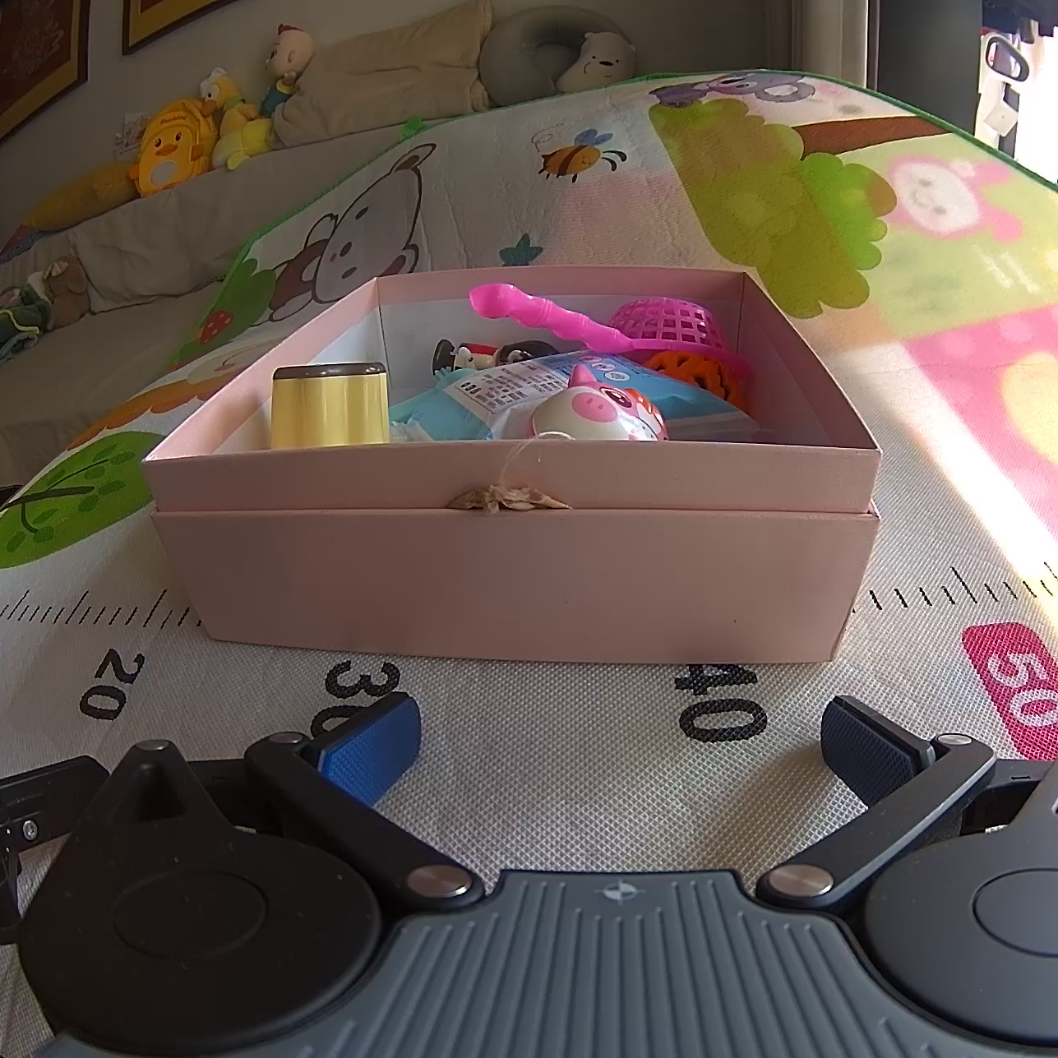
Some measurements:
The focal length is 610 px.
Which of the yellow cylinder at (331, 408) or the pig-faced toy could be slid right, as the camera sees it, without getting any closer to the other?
The pig-faced toy
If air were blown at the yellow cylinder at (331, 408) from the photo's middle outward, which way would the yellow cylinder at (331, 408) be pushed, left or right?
Left
